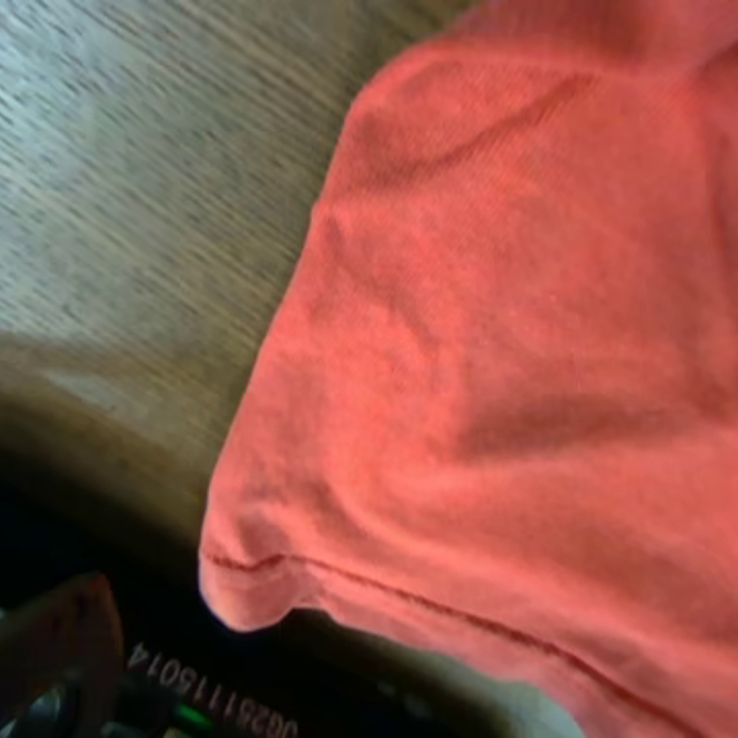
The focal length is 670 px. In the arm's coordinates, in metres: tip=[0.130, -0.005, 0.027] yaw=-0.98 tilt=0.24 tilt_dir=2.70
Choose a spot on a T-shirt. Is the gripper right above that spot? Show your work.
T-shirt: at (681, 349)
Going straight down, the gripper lands at: (480, 443)
Offset right in the picture ≈ 0.031 m
Offset up in the picture ≈ 0.025 m
Picture right, in the arm's axes = (cos(yaw), sin(yaw)) = (cos(-0.98), sin(-0.98)) = (0.557, -0.830)
Picture up, in the arm's axes = (-sin(yaw), cos(yaw)) = (0.830, 0.557)
Move = offset right · picture right + offset up · picture up = 0.031 · (0.557, -0.830) + 0.025 · (0.830, 0.557) = (0.038, -0.012) m
Target = tip + move = (0.130, -0.005) + (0.038, -0.012) = (0.168, -0.017) m
Distance to move = √(0.038² + (-0.012)²) = 0.040 m
Lined up (within 0.02 m)? 0.040 ≥ 0.02, so no
